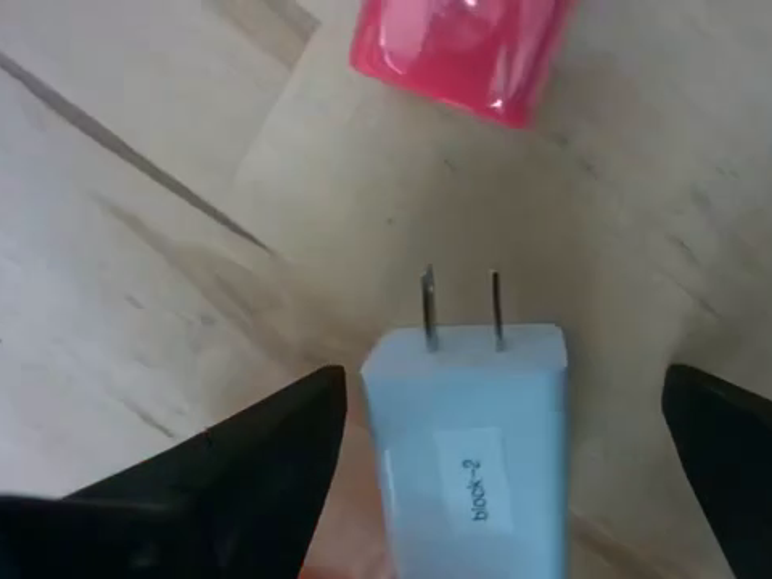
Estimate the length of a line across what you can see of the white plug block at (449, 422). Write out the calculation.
Physical size ~ 3.2 cm
Edges: (370, 422), (565, 422)
Size in pixels = 565 - 370 = 195 px
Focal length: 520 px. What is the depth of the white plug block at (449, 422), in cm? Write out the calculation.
Depth = focal length * physical size / size in pixels = 520 * 3.2 / 195 = 8.5 cm
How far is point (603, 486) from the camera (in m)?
0.111
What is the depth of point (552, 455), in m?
0.085
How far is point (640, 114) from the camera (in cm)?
8.9
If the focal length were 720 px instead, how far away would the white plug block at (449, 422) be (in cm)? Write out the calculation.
Depth = focal length * physical size / size in pixels = 720 * 3.2 / 195 = 11.8 cm
